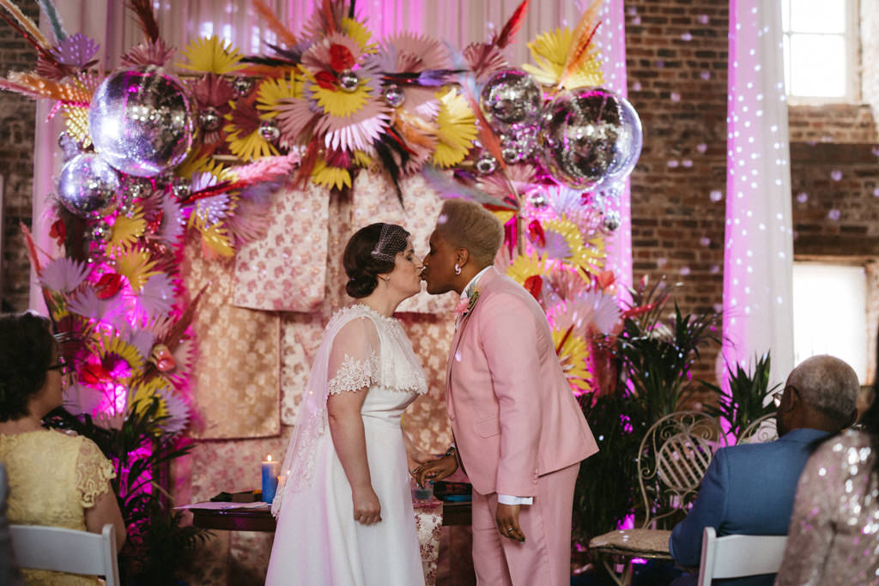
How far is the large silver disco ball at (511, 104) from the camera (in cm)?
398.2
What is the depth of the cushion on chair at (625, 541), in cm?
360.6
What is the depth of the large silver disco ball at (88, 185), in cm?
382.6
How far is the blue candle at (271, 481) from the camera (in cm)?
332.0
